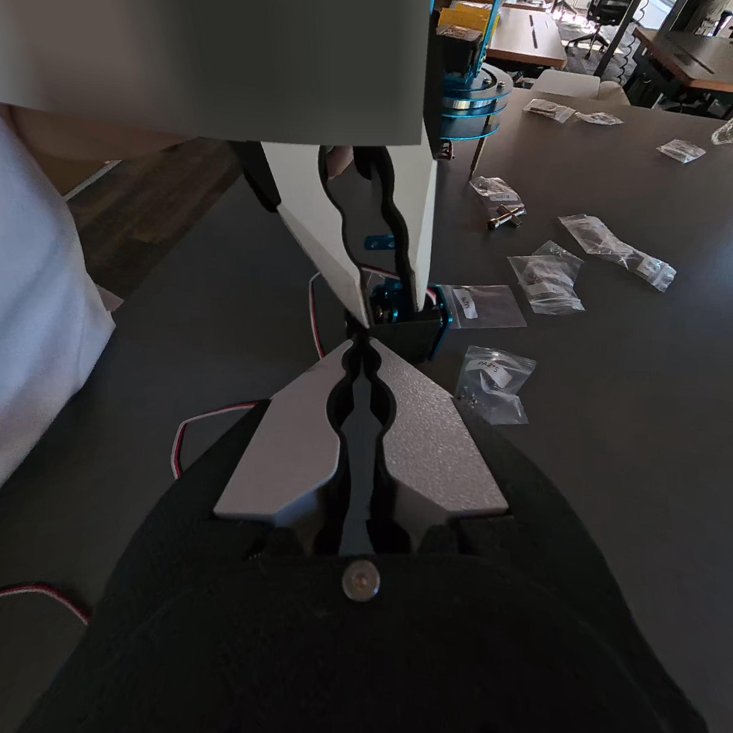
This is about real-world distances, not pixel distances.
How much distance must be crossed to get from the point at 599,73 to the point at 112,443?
5.334 m

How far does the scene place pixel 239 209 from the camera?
0.278 meters

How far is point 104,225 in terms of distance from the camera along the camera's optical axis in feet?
5.989

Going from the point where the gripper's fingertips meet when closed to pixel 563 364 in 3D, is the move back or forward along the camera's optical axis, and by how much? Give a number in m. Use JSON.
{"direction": "forward", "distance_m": 0.054}

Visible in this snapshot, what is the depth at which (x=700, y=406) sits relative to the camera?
0.195m

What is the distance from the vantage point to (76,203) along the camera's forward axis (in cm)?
193.4

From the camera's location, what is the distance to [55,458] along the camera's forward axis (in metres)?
0.156

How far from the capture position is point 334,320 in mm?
216

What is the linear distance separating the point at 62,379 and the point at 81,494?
0.195 ft

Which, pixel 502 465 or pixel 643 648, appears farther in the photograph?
pixel 502 465

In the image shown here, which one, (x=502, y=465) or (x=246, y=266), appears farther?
(x=246, y=266)

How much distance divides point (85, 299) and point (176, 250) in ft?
0.268

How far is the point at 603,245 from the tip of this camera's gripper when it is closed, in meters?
0.262

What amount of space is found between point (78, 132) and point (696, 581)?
0.419m

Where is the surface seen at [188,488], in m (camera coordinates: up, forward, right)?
(-0.027, 0.069, -0.040)

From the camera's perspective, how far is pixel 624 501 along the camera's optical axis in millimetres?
161

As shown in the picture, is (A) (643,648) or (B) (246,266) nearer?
(A) (643,648)

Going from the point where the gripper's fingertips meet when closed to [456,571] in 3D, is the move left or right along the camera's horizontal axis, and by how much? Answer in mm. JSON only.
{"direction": "right", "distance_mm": 17}

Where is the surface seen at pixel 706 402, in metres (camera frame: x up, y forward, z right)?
(-0.023, 0.197, 0.218)

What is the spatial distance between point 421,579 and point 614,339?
0.809 feet

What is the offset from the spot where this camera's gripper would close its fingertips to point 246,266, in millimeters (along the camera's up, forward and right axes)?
(65, 86, -92)

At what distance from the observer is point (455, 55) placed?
0.844ft

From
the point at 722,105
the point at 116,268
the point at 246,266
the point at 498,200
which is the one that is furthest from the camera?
the point at 722,105

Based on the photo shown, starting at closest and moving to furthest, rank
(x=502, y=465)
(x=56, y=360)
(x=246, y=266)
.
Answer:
(x=502, y=465) → (x=56, y=360) → (x=246, y=266)

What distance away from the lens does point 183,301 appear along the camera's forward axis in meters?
0.217

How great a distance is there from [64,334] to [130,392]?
0.043 m

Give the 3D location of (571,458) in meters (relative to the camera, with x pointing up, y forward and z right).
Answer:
(-0.052, 0.172, 0.114)
